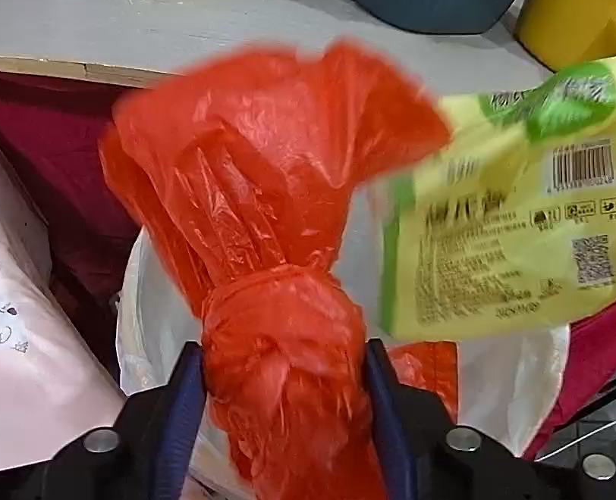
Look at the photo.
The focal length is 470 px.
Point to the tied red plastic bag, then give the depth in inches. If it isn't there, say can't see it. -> <273, 192>, 4.6 inches
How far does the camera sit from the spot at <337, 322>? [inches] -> 4.4 inches.
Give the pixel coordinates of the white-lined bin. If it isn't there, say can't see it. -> <501, 398>
